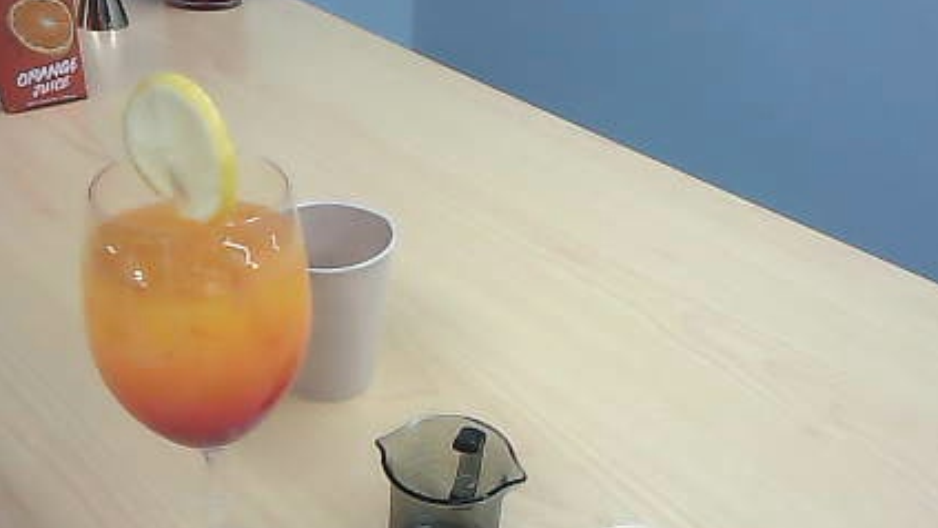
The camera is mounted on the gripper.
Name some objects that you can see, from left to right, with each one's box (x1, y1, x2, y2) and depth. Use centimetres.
1. lemon slice: [124, 71, 237, 220], 35.4 cm
2. beige cup: [295, 202, 397, 402], 57.6 cm

